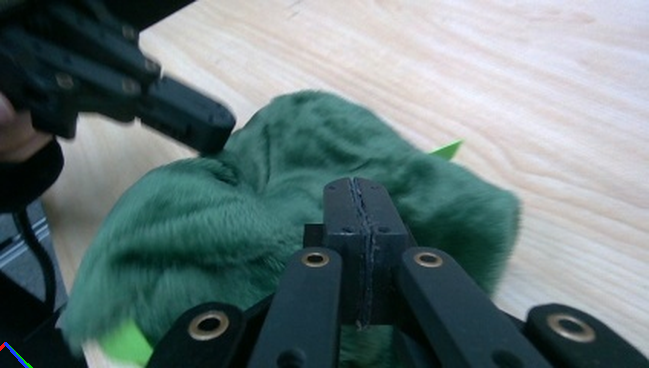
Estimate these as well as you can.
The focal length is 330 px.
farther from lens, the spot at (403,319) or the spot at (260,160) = The spot at (260,160)
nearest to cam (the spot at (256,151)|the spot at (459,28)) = The spot at (256,151)
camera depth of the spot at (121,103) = 144 millimetres
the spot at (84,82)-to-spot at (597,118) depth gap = 67 millimetres
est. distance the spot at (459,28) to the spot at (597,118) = 137 millimetres
